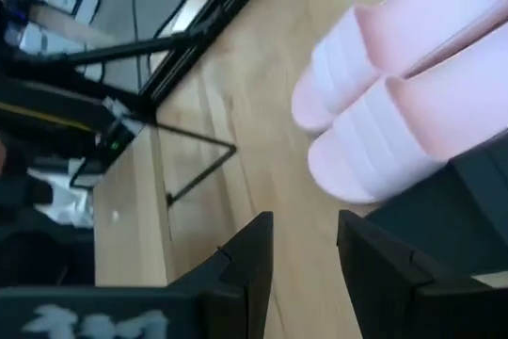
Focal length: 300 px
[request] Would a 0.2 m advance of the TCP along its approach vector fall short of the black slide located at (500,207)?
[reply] No
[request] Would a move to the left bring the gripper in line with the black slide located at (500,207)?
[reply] No
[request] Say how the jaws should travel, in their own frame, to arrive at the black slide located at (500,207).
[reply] Right 0.144 m; down 0.039 m; forward 0.089 m
